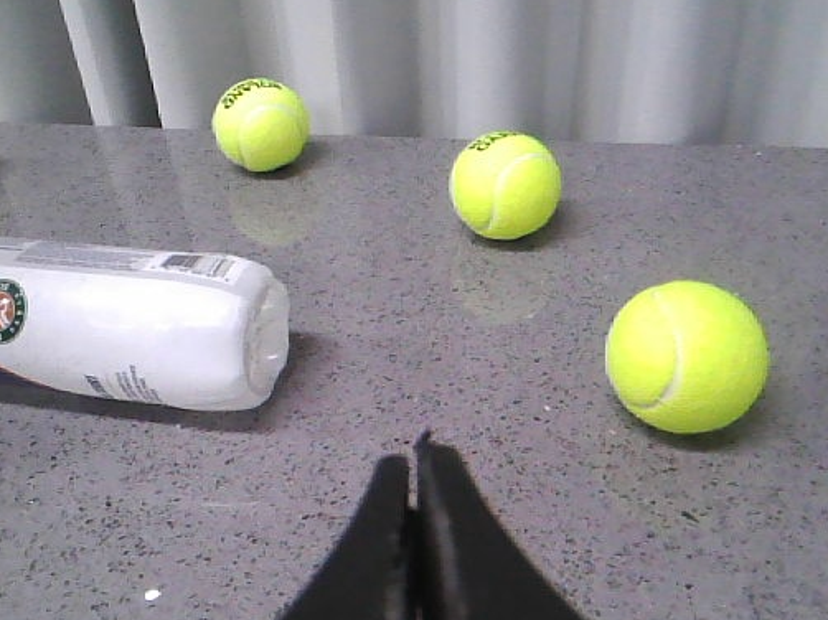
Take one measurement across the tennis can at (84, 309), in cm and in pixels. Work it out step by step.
Actual size ≈ 7.1 cm
Edge pixels: (78, 394), (89, 244)
Size in the image = √((89 - 78)² + (394 - 244)²) = 150 px
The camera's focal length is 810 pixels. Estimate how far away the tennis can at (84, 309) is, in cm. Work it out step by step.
Depth = focal length × actual size / size in the image = 810 × 7.1 / 150 = 38.3 cm
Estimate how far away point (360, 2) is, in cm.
61.3
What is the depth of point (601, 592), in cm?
30.2
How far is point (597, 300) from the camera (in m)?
0.456
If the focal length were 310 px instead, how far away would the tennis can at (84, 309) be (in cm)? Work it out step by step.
Depth = focal length × actual size / size in the image = 310 × 7.1 / 150 = 14.7 cm
